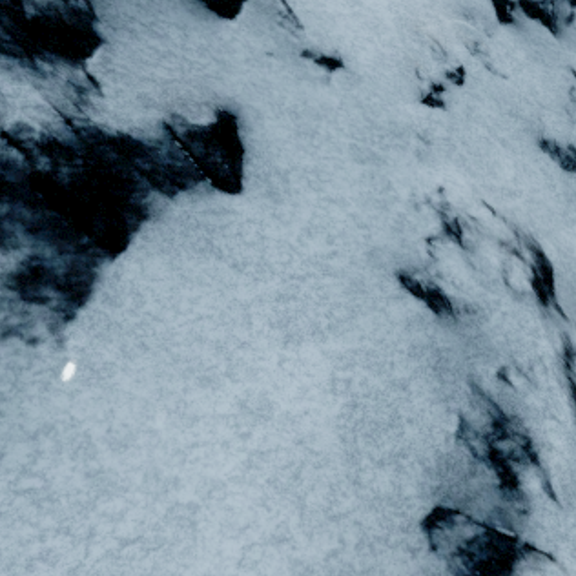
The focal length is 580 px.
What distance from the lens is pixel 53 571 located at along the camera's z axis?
212 cm

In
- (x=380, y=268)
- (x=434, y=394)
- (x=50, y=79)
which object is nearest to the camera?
(x=50, y=79)

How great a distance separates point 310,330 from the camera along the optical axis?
3194mm

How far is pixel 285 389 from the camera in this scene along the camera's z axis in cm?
296

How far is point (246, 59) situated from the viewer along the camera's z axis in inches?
146

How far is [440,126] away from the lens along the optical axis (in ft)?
15.7

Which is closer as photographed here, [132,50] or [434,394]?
[132,50]

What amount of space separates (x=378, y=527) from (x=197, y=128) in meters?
2.16

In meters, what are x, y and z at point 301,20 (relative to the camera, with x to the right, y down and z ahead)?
(0.11, -2.09, 4.29)

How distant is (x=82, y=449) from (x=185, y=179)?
1418mm

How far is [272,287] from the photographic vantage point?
318cm

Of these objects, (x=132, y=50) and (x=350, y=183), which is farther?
(x=350, y=183)

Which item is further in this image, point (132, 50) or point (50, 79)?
point (132, 50)

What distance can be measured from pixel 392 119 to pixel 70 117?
2.63m

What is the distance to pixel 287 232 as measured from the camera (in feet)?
11.1

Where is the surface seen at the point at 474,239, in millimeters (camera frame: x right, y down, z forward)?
(1296, -375, 4234)

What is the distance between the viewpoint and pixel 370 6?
506cm

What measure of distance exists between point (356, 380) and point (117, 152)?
5.58ft

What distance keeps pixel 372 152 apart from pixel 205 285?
184 cm

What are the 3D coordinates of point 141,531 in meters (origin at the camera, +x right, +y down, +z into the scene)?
(-0.56, 0.88, 2.34)

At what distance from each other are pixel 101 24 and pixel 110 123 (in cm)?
68

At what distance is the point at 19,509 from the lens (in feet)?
6.94

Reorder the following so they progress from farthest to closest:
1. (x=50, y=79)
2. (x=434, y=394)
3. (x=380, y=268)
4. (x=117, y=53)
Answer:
(x=380, y=268) → (x=434, y=394) → (x=117, y=53) → (x=50, y=79)
